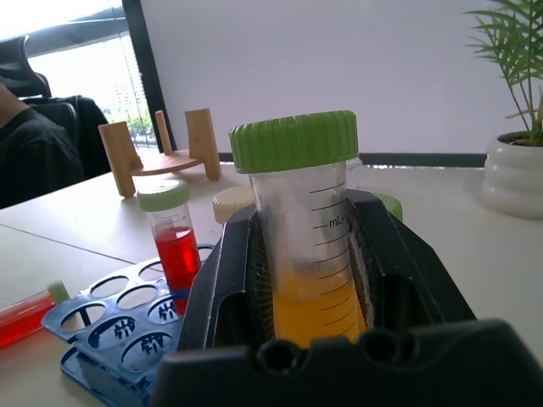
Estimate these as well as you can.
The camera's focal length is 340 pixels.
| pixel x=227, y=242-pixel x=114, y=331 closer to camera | Pixel x=227, y=242. |
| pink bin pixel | Not in frame. |
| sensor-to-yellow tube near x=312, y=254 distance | 0.094 m. |
